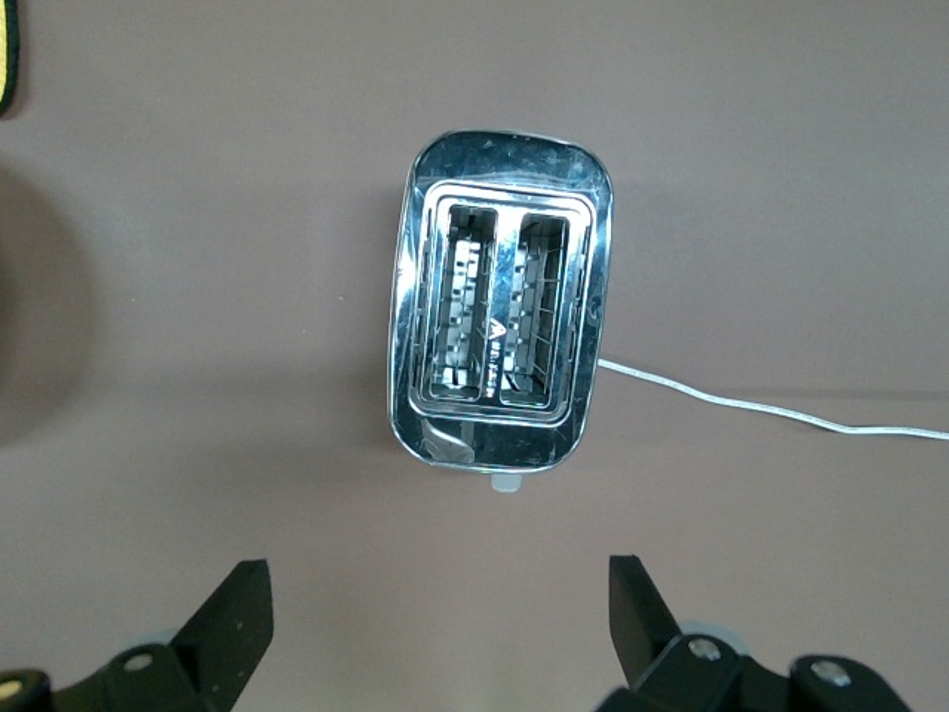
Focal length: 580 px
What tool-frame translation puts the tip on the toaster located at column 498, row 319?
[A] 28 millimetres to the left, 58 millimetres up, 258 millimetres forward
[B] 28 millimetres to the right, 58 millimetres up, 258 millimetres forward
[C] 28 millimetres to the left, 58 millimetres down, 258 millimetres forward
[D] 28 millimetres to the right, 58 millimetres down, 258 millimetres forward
[B] 28 millimetres to the right, 58 millimetres up, 258 millimetres forward
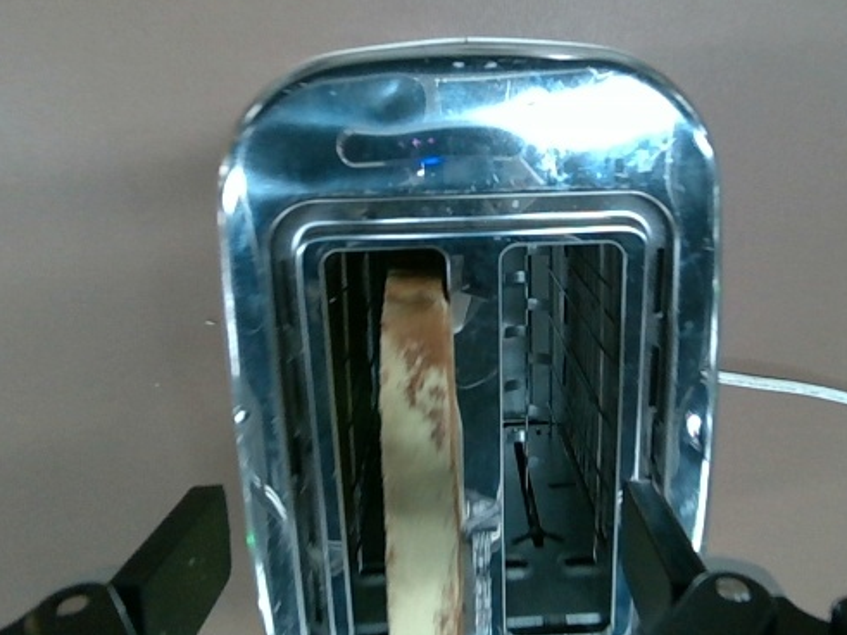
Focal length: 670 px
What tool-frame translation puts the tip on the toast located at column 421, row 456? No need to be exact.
2 millimetres to the left, 5 millimetres up, 11 millimetres forward.
